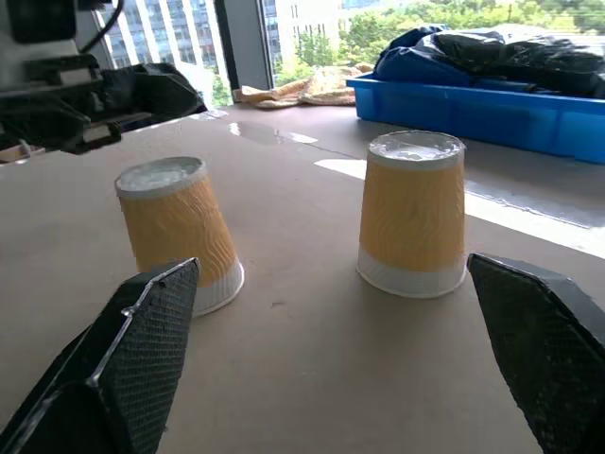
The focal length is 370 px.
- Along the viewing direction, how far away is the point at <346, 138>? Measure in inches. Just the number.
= 18.9
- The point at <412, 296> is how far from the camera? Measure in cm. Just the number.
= 20.8
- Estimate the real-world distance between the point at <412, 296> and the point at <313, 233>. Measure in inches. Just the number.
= 3.8
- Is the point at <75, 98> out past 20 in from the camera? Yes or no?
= No.
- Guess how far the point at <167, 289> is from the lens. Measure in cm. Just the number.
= 7.9
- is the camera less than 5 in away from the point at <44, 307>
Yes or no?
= No.
